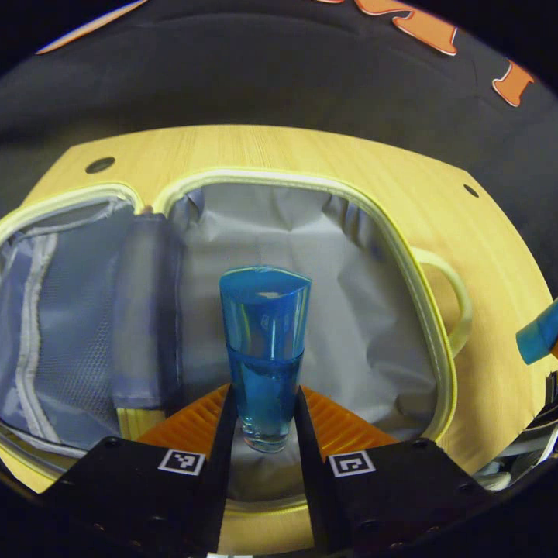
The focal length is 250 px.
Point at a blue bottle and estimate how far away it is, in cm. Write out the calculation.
Pixel: (258, 384)
Edges: (227, 354), (300, 362)
Span in pixels = sqrt((300 - 227)**2 + (362 - 354)**2) = 73 px
Physical span ~ 3.6 cm
Distance = focal length * physical span / span in pixels = 250 * 3.6 / 73 = 12.3 cm
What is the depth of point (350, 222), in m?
0.27
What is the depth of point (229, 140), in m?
0.41
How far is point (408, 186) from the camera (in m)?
0.41
